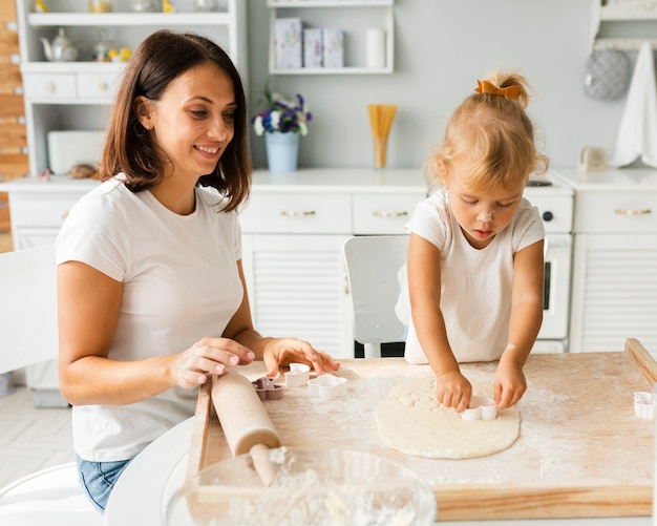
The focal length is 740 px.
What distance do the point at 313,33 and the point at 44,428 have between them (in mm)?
1972

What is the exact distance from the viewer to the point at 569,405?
1.11 m

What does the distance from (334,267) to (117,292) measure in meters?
1.69

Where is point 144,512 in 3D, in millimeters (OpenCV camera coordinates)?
(-225, 305, 902)

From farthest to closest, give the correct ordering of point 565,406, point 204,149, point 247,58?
1. point 247,58
2. point 204,149
3. point 565,406

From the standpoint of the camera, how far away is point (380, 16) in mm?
3279

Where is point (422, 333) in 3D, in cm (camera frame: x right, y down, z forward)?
(17, 12, 130)

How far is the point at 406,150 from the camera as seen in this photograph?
338 cm

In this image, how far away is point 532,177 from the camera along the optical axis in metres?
2.88

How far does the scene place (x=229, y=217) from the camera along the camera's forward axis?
4.91 feet

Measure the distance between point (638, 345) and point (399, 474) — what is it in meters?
0.69

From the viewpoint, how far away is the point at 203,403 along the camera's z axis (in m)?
1.09

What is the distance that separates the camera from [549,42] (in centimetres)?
324

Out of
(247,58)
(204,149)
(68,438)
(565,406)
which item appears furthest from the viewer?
(247,58)

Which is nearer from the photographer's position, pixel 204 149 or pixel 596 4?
pixel 204 149

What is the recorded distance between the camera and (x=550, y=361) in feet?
4.28

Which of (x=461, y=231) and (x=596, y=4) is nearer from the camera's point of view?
(x=461, y=231)

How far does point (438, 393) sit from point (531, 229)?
47cm

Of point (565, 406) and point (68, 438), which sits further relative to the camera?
point (68, 438)

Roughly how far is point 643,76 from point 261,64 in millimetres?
1660

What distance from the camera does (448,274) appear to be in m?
1.46

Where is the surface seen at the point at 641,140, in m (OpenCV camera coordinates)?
(1.34, -0.53, 3.17)

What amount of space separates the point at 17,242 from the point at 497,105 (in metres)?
2.17
